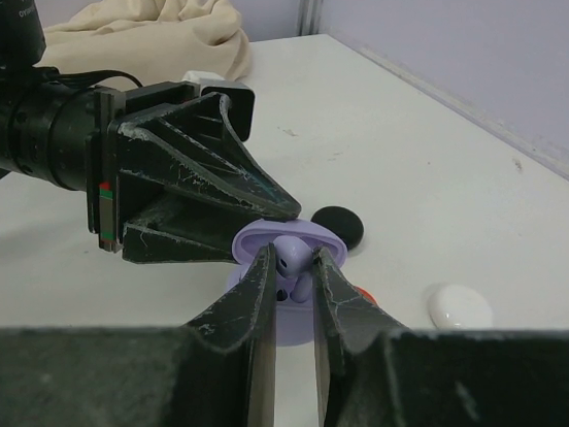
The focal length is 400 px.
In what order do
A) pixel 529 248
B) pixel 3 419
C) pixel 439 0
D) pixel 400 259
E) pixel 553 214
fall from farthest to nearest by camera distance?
pixel 439 0 → pixel 553 214 → pixel 529 248 → pixel 400 259 → pixel 3 419

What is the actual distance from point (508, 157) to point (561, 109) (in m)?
0.080

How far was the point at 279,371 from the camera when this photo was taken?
0.891ft

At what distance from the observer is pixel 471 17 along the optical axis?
0.524 metres

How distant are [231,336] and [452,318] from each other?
0.271 metres

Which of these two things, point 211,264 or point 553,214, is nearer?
point 211,264

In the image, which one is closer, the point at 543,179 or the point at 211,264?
the point at 211,264

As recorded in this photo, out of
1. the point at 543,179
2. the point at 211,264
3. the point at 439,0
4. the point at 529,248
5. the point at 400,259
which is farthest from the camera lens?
the point at 439,0

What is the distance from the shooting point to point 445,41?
1.868 ft

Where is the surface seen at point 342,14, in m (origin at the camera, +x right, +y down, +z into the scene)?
(0.106, -0.360, 0.719)

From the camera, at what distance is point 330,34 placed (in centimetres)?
76.1

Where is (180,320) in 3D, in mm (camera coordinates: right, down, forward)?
(-74, 76, 292)

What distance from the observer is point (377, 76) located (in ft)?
2.124

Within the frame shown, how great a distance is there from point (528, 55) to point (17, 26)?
53.0 centimetres

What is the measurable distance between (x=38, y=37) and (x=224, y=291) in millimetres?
200

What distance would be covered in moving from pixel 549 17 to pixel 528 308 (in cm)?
34.7

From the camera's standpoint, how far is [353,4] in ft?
2.262

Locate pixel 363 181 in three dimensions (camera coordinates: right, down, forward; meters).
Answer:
(0.087, -0.036, 0.438)

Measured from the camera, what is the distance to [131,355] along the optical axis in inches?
1.33

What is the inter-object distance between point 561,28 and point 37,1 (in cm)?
66.2

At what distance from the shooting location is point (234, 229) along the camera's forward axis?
0.181 metres

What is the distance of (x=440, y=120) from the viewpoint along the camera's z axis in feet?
1.848
